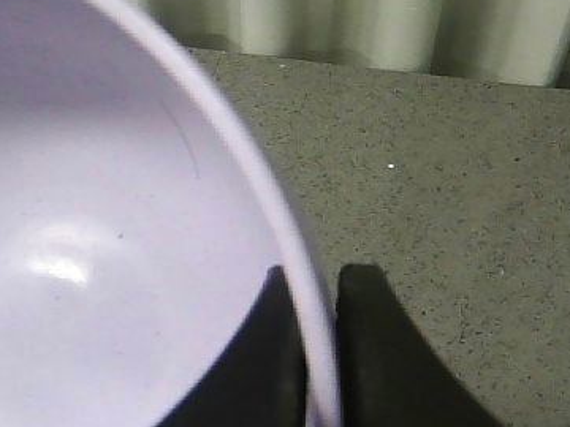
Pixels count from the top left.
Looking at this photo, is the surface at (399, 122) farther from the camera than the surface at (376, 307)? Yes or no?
yes

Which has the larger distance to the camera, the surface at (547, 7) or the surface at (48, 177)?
the surface at (547, 7)

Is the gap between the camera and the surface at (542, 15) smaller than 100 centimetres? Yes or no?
yes

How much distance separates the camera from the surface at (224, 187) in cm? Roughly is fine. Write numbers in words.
fifteen centimetres

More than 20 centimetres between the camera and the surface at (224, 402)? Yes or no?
no

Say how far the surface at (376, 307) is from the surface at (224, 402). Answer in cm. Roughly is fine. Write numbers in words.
three centimetres

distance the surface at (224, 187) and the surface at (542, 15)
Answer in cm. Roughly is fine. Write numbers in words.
fifty-eight centimetres

